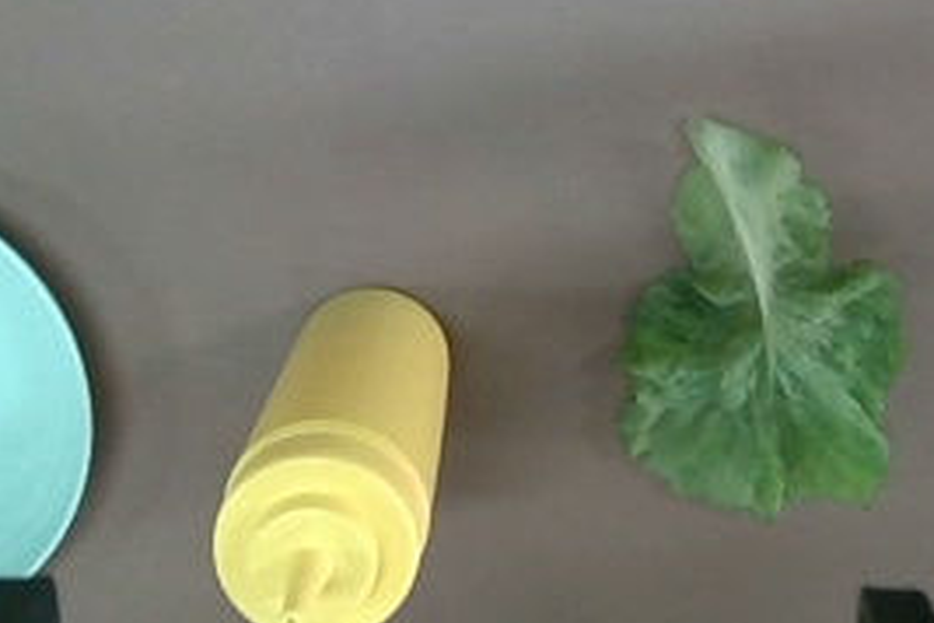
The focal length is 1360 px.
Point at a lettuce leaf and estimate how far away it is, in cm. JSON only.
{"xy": [767, 348], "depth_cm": 54.2}
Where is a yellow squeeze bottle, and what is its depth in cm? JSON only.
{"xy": [330, 488], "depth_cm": 39.6}
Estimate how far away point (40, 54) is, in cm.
53.9
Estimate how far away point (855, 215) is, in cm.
55.1
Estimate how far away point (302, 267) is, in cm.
55.5
